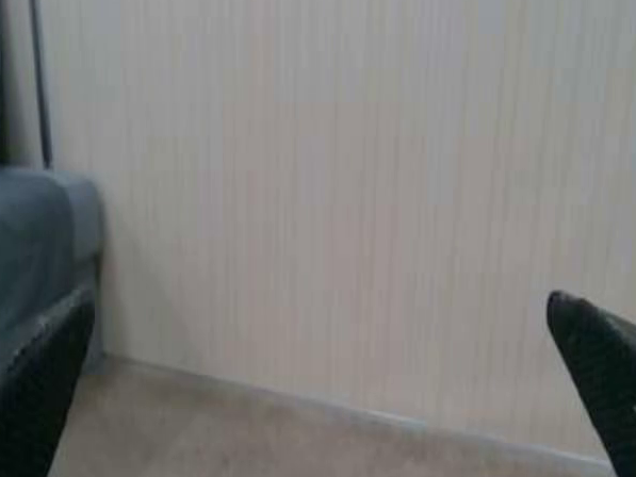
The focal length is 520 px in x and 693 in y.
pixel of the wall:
<402, 142>
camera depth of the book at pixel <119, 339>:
Not in view
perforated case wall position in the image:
Not in this picture
